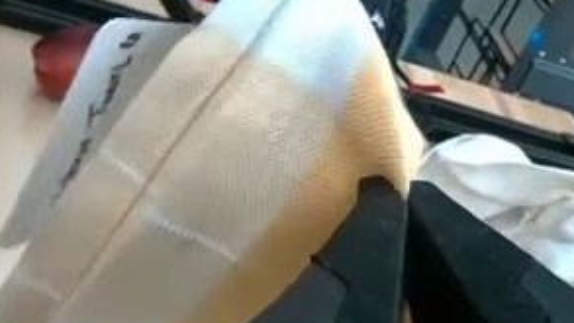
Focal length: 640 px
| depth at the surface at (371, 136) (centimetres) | 11 |
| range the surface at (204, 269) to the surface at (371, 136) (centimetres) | 4 |
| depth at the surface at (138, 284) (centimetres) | 12 |
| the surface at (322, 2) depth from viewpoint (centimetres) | 11 |
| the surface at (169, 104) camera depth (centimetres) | 12 |
